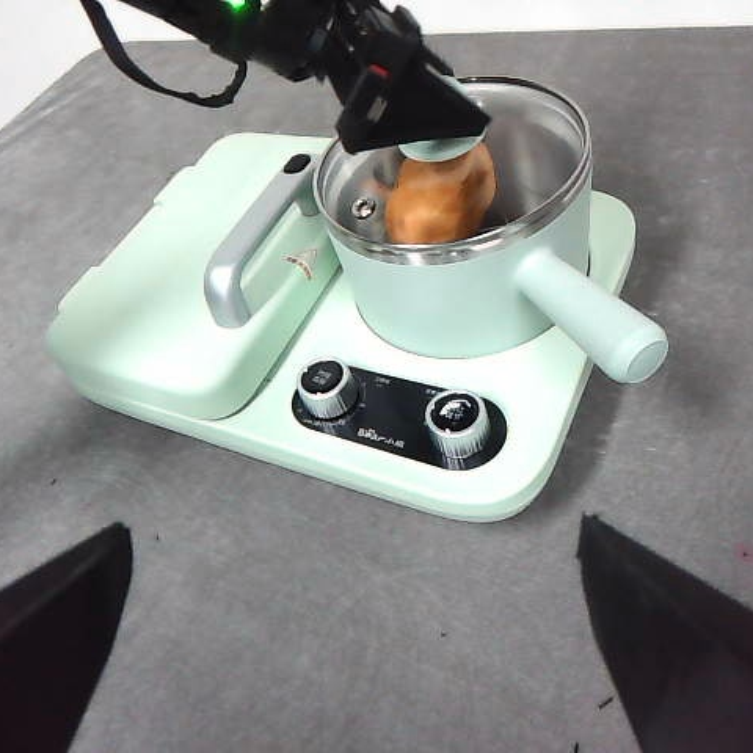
The sideways and vertical offset from the gripper's axis to the orange-brown potato near (x=441, y=200) is 5 cm right and 2 cm up.
Seen from the wrist camera, the pot near (x=472, y=297) is offset from the fingertips by 6 cm right.
The along-axis distance from the fingertips to the orange-brown potato near (x=441, y=200) works out to 31 cm.
